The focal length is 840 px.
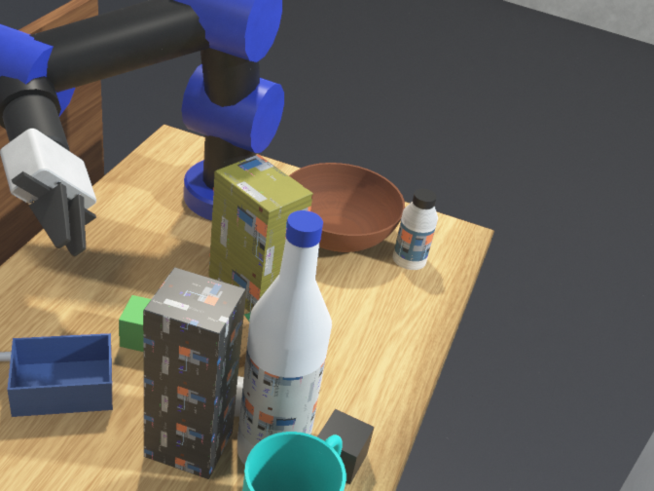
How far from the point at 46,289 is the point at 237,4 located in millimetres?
419

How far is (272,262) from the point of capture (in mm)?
999

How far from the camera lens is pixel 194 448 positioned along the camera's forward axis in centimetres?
82.5

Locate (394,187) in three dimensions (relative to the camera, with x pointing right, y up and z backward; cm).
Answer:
(9.6, 8.2, -120.0)

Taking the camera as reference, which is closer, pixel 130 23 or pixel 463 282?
pixel 130 23

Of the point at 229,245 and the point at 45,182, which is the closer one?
the point at 45,182

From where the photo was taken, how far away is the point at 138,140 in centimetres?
276.8

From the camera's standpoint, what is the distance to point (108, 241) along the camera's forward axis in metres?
1.121

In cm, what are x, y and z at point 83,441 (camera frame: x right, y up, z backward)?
(-25.3, -20.3, -86.3)

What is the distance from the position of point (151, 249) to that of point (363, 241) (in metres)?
0.284

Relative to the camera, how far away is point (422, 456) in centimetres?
190.1

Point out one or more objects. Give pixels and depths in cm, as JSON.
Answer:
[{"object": "box", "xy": [191, 370], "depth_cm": 76.0}, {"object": "bottle", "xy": [286, 343], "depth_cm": 74.6}, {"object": "mug", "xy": [295, 464], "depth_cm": 81.8}, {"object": "bowl", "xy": [351, 205], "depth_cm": 123.8}]

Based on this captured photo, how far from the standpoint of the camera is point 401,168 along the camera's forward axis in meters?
2.847

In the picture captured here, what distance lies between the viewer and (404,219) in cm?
112.4

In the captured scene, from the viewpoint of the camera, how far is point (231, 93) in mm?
1072

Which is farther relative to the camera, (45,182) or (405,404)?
(405,404)

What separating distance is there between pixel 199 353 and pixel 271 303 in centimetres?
7.8

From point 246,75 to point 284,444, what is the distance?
48.5 centimetres
